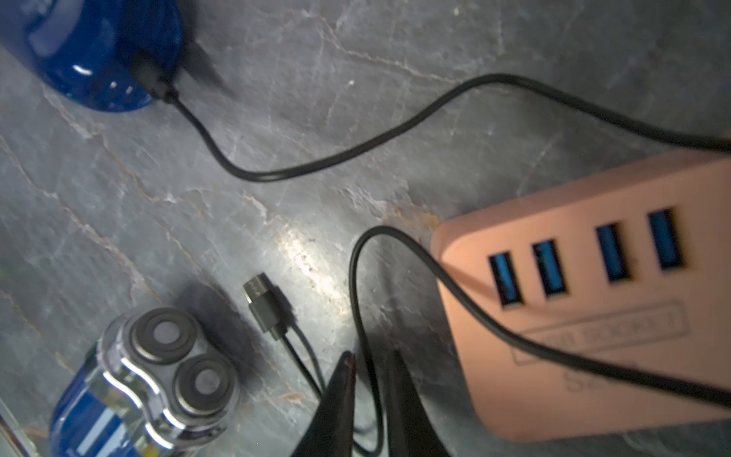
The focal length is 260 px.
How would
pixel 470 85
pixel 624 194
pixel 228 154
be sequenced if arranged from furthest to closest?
1. pixel 228 154
2. pixel 470 85
3. pixel 624 194

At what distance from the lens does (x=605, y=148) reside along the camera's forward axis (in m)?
0.08

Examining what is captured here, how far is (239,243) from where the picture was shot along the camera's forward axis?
10.6 cm

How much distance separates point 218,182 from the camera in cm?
10.5

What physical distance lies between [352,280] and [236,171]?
2.38 inches

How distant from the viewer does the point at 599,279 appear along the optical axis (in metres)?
0.05

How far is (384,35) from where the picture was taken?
0.284 ft

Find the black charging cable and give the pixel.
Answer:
(355, 285)

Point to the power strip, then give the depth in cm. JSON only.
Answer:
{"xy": [593, 351], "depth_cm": 5.6}

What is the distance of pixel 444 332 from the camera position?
0.09 metres

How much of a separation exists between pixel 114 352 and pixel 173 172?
0.213 ft

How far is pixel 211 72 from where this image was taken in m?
0.10

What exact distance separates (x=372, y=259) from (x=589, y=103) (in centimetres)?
8.0

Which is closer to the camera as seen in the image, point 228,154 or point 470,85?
point 470,85

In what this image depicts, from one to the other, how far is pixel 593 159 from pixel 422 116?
5.3cm

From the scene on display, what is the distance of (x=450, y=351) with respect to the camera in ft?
0.30

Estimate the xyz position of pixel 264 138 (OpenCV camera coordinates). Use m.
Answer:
(-0.040, -0.030, 0.099)

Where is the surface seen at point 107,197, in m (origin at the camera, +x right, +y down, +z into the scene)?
(-0.120, -0.011, 0.118)

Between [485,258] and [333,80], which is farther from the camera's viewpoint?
[333,80]
